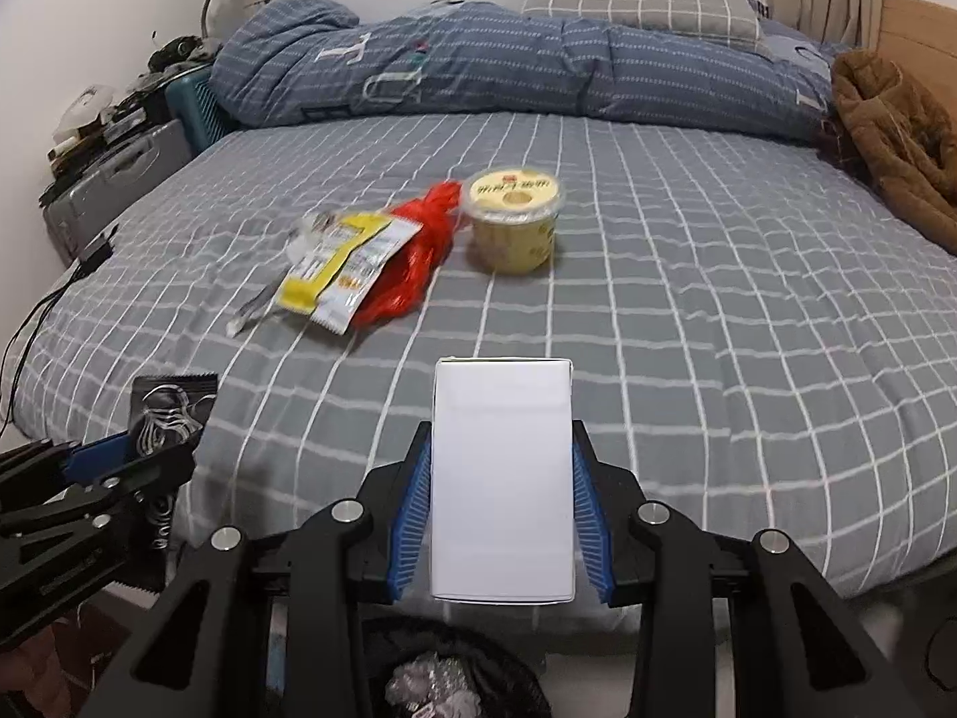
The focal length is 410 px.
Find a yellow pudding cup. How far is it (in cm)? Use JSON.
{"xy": [511, 222], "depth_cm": 30.5}
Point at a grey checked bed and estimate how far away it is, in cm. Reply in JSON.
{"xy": [695, 312], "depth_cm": 30.8}
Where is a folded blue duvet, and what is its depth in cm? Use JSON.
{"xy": [494, 64], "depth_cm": 70.7}
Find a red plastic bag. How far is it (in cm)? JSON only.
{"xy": [420, 258], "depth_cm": 32.2}
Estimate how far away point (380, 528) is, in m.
0.072
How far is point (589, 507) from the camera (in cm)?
8.5
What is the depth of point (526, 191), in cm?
32.4
